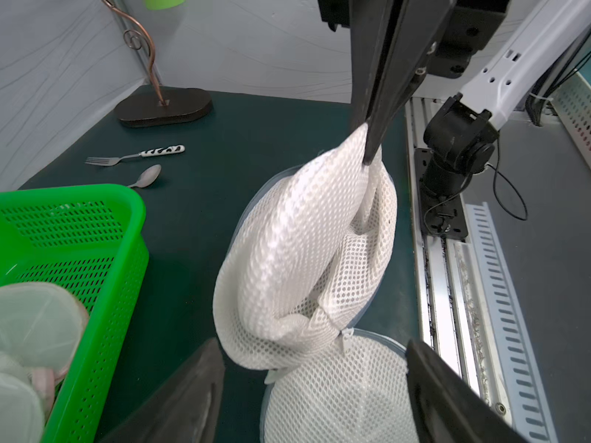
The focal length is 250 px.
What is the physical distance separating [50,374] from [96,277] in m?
0.125

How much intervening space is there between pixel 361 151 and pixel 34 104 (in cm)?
70.5

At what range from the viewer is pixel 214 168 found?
50.0cm

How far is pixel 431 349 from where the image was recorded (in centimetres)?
8.3

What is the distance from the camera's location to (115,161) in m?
0.525

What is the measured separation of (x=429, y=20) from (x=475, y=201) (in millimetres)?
403

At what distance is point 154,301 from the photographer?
35.6cm

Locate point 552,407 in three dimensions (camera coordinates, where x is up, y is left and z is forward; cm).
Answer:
(-18.9, -28.0, 25.4)

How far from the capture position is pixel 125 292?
0.303 meters

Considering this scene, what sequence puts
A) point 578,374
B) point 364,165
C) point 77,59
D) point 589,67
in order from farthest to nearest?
point 77,59 > point 589,67 > point 578,374 > point 364,165

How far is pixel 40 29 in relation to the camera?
1.698ft

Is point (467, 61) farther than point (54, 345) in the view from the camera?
No

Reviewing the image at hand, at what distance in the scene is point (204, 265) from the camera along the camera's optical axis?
381 mm

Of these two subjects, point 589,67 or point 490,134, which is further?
point 589,67

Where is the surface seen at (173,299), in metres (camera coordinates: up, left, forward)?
(-0.098, 0.163, 0.355)

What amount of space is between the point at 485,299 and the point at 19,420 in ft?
1.672

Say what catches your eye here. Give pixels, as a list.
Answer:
- bag [294, 261]
- panel [341, 391]

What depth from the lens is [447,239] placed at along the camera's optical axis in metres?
0.378
